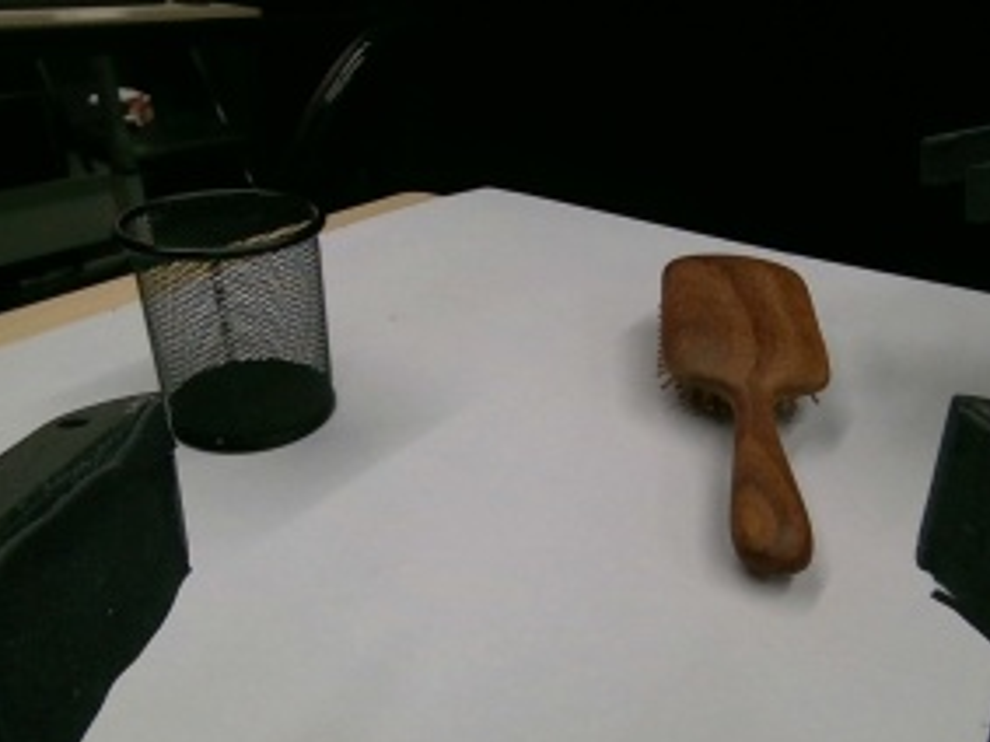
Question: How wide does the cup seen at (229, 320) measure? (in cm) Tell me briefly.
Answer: Maybe 7.6 cm.

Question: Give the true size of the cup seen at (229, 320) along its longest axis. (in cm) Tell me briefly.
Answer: It's about 12.8 cm long.

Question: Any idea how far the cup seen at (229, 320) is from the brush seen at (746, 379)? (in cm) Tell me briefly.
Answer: Estimated: 23.4 cm.

